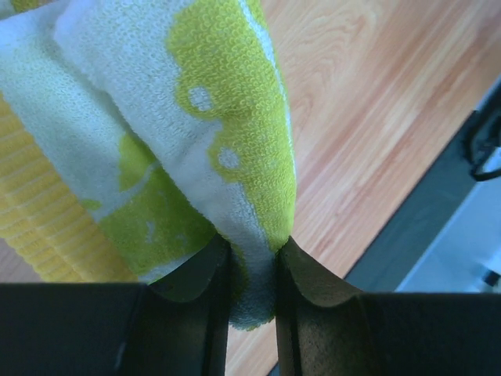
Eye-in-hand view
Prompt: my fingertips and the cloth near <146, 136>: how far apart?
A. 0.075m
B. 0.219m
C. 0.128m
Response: A

